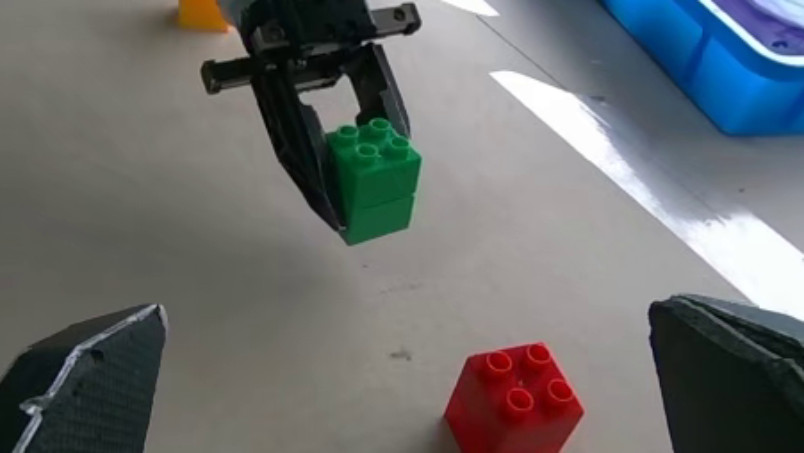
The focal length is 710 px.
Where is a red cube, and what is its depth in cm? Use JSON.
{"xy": [512, 414], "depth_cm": 21.5}
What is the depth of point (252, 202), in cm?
31.8
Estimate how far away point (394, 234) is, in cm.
31.5
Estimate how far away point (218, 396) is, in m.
0.248
